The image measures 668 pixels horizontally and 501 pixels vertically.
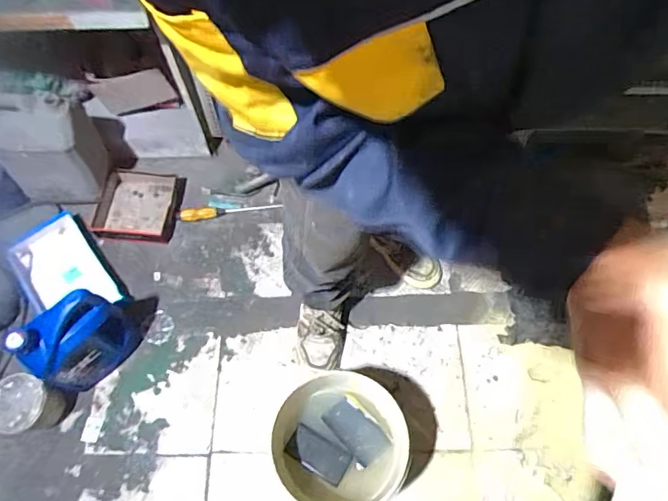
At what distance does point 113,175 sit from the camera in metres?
1.549

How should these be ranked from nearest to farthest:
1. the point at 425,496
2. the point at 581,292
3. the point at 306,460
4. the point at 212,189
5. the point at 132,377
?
1. the point at 581,292
2. the point at 306,460
3. the point at 425,496
4. the point at 132,377
5. the point at 212,189

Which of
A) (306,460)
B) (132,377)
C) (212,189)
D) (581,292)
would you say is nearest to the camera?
(581,292)

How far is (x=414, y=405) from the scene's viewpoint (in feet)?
4.009

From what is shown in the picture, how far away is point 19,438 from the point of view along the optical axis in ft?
3.874

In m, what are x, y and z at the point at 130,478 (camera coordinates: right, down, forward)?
(-0.492, 0.549, 1.191)

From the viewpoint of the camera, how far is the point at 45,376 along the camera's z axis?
1117 mm

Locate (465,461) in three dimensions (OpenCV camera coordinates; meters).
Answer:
(0.310, 0.499, 1.177)

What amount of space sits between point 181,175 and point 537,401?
1184 millimetres

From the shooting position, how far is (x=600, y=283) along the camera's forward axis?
0.276m

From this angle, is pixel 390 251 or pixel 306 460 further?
pixel 390 251

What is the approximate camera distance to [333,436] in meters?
1.067

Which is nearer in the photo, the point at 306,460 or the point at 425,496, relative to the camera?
the point at 306,460

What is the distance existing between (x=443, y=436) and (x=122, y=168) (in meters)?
1.222

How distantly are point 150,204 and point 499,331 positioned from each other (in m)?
1.060

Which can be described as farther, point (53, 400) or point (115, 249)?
point (115, 249)

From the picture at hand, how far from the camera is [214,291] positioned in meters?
1.387

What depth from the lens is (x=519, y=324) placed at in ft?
4.337

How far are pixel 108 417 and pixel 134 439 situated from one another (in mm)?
92

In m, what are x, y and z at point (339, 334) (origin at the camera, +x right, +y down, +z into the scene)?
(0.013, 0.212, 1.258)

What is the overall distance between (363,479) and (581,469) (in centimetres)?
52.4

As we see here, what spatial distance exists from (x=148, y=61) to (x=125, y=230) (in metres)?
0.658

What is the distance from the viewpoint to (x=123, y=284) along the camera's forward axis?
4.471 ft
